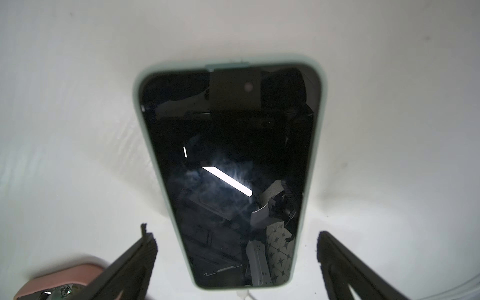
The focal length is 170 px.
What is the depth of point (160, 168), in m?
0.086
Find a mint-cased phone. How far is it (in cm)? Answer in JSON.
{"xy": [228, 169], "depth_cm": 8.7}
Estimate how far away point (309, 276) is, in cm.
13.0
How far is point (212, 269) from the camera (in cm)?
12.5
